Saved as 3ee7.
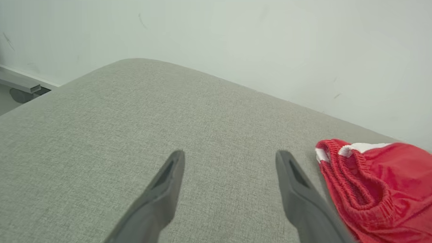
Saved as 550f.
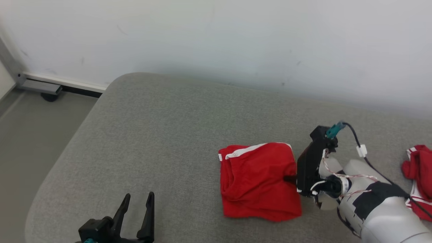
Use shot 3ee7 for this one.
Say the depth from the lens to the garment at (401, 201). Roughly 189 millimetres.
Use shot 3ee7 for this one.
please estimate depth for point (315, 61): It's roughly 568 millimetres from the lens.
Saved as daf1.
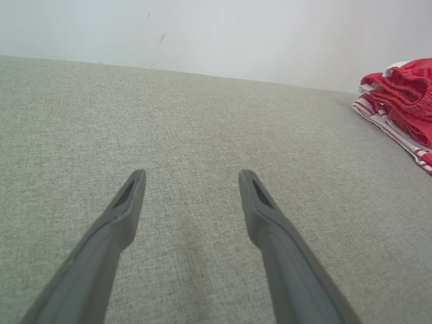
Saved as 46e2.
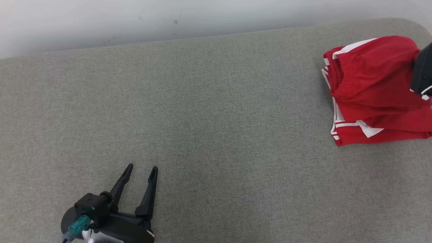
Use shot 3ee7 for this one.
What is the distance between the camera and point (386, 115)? It's 588 millimetres away.
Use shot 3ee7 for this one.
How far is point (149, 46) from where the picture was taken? The depth is 641 millimetres.
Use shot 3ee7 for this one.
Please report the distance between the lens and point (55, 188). Approximately 186 millimetres.
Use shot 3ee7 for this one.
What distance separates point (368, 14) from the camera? Somewhere near 500 millimetres.
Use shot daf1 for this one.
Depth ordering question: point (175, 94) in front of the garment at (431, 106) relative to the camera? yep
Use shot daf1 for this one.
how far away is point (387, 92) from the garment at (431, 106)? The distance is about 57 millimetres.
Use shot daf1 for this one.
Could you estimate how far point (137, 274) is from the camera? About 109 millimetres from the camera.
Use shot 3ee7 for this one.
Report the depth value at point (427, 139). Around 591 millimetres.
